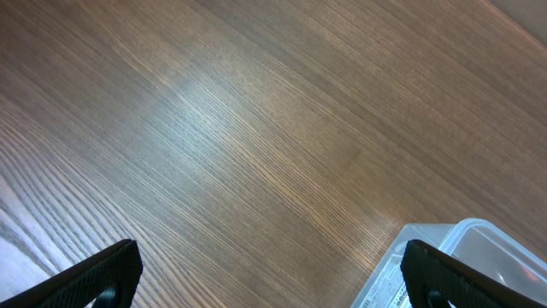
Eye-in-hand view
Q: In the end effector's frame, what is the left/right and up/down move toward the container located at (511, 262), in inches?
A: 10.8in to the right and 7.0in down.
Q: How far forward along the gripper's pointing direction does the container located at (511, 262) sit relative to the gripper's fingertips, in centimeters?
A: 15.9cm.
